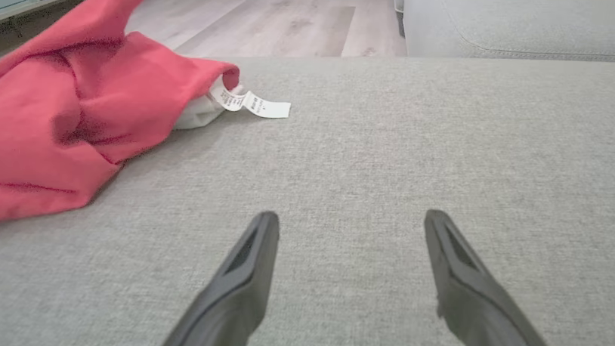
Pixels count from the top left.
Input: how much further back is pixel column 607, row 60 compared to pixel column 26, row 322
Tell me briefly.
Output: Roughly 34.3 centimetres farther from the camera.
Input: What distance separates pixel column 137, row 304 from the camera? Answer in a sentence.
Output: It's roughly 16.2 centimetres from the lens.
Input: Pixel column 106, row 43: less than 44 centimetres from camera? (Y/N)
Output: Y
Input: Need depth of pixel column 521, row 217 from the camera. Tell me briefly.
Output: Depth: 17.1 centimetres.
Input: What's the distance between pixel column 607, row 60 and pixel column 106, row 43? Tell me briefly.
Output: Around 63.4 centimetres.
Input: Of pixel column 606, row 107 and pixel column 358, row 19, which sits deeper in the scene? Answer in a sentence.
Output: Pixel column 358, row 19 is deeper.
